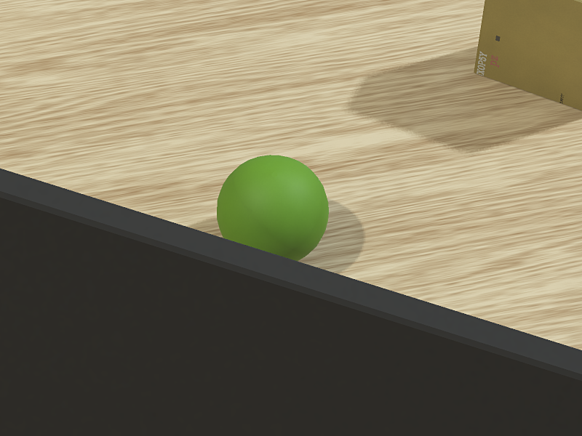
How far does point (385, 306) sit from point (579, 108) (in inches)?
28.05

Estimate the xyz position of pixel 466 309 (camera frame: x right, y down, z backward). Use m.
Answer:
(0.089, 0.046, -1.087)

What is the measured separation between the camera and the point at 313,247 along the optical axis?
1079 millimetres

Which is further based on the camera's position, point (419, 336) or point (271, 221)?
point (271, 221)

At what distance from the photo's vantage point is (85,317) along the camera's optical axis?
1.708 feet

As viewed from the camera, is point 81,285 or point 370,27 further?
point 370,27

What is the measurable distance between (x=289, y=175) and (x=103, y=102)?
0.15 meters

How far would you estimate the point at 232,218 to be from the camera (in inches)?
41.97

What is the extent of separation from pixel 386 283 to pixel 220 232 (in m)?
0.09

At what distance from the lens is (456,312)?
479 millimetres

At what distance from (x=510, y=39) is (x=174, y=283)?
2.251 feet

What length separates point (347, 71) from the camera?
118.7cm

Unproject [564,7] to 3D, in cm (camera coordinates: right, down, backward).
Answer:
(14.3, -11.0, -112.4)

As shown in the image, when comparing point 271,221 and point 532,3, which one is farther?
point 532,3

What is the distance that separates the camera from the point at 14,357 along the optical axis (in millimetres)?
546

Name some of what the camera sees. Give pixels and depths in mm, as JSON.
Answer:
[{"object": "ball", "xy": [273, 206], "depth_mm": 1058}]

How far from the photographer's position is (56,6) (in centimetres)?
121.0

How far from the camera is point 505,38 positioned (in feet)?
3.80
